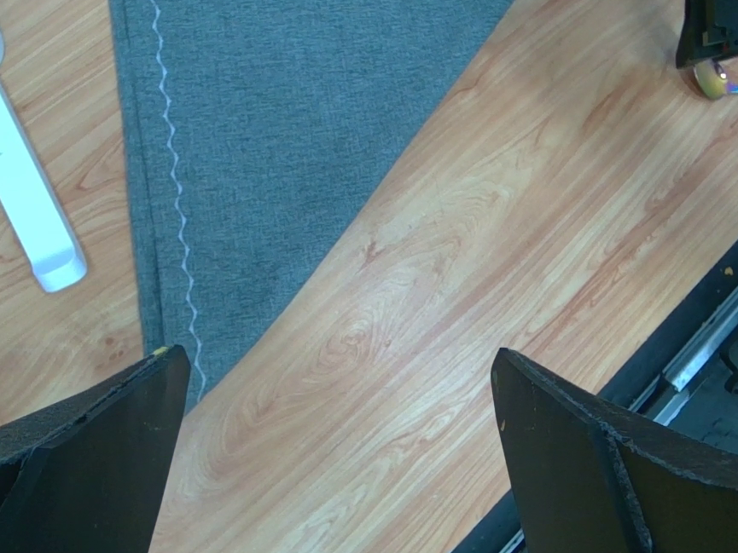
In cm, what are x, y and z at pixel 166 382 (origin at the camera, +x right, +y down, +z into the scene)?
(-4.7, 2.5, 12.7)

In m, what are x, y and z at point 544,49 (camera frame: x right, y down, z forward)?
(0.145, -0.187, 0.468)

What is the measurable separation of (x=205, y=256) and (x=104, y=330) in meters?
0.085

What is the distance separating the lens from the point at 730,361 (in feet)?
1.529

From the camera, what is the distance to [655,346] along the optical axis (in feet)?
1.535

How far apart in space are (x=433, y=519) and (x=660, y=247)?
0.289 m

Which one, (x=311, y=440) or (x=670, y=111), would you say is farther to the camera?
(x=670, y=111)

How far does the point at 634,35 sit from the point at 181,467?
505mm

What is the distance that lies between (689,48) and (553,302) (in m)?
0.226

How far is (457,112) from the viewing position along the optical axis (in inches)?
17.51

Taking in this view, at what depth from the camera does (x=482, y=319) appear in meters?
0.431

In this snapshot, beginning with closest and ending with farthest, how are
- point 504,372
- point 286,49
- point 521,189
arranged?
point 504,372
point 286,49
point 521,189

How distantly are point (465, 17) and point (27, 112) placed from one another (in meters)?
0.338

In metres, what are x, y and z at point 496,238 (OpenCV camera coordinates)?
(0.099, -0.030, 0.440)

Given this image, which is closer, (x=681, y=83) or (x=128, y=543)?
(x=128, y=543)

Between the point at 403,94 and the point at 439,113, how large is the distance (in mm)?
33

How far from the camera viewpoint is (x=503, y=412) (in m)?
0.138

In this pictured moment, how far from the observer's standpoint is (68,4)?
38.9 cm

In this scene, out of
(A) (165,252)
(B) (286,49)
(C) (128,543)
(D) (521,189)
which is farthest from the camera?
(D) (521,189)

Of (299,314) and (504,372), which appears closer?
(504,372)

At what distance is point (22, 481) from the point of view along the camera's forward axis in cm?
7.0

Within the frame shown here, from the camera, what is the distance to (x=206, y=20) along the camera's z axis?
1.337 ft

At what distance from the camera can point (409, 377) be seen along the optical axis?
41.3 centimetres
